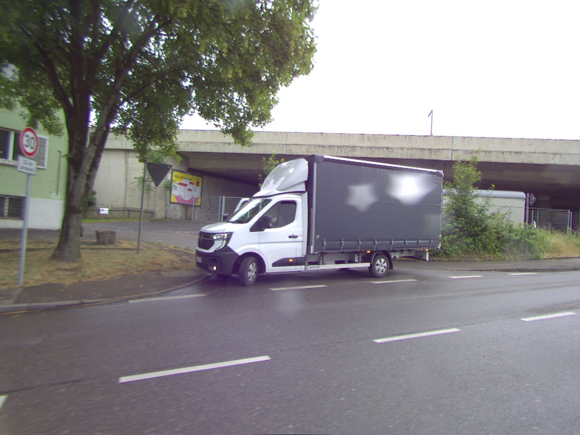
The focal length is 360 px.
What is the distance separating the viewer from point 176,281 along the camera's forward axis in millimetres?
8599

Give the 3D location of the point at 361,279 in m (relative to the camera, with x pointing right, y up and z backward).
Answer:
(1.97, -1.64, -9.74)

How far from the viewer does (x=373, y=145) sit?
27252mm

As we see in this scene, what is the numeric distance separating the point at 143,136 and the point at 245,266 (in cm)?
831

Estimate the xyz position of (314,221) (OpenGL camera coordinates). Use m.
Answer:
(0.63, -0.10, -9.24)

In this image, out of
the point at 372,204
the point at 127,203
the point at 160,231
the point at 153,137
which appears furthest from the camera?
the point at 127,203

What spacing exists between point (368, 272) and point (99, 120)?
8311mm

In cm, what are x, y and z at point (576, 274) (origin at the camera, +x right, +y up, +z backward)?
(951, -181, -1167)

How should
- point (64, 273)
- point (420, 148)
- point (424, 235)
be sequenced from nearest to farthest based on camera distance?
point (64, 273)
point (424, 235)
point (420, 148)

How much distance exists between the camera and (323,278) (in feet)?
31.8

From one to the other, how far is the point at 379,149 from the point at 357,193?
18.5 metres

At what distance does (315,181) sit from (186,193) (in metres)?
25.2

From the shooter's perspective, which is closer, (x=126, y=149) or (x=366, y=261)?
(x=366, y=261)

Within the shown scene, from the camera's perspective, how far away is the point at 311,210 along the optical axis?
9.23 m

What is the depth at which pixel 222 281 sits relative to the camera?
8.73m

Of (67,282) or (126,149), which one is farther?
(126,149)

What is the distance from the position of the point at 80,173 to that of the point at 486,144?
86.5ft

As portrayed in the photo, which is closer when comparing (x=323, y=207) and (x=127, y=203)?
(x=323, y=207)

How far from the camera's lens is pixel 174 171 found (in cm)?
3100

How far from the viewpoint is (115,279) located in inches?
325

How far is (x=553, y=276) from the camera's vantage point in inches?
441

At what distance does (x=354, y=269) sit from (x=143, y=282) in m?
6.47

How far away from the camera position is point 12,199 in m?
14.9
